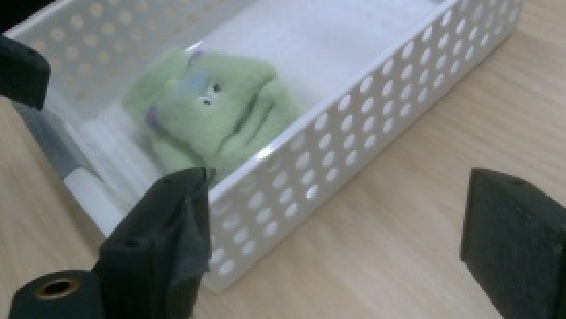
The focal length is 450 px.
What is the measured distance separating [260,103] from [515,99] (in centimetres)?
15.7

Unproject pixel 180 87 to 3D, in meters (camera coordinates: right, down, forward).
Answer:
(-0.061, -0.043, 0.271)

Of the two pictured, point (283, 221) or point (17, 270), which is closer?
point (283, 221)

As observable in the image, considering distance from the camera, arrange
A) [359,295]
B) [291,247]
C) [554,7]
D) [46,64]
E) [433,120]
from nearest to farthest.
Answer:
[46,64]
[359,295]
[291,247]
[433,120]
[554,7]

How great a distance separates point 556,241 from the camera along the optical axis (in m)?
0.069

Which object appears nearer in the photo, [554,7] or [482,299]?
[482,299]

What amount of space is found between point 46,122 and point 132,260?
0.653ft

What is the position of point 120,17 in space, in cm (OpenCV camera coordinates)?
(-11.8, -10.4, 33.1)

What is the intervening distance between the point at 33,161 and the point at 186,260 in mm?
312

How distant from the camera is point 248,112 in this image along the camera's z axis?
25.7 cm

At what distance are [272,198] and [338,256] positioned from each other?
54 millimetres

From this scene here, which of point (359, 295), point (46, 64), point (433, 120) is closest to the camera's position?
point (46, 64)

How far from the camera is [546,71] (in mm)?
280

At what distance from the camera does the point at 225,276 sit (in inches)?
9.12

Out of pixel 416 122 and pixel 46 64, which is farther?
pixel 416 122

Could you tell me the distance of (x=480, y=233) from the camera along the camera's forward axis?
0.094 m

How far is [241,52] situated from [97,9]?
107 millimetres

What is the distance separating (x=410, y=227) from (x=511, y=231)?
0.163 metres

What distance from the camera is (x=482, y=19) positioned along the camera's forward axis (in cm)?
25.0

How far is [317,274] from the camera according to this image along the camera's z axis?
0.237 meters

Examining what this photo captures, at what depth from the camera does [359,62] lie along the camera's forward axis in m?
0.322

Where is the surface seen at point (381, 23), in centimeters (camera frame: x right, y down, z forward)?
(7.6, -10.3, 34.0)

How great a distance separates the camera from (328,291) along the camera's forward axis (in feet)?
0.758
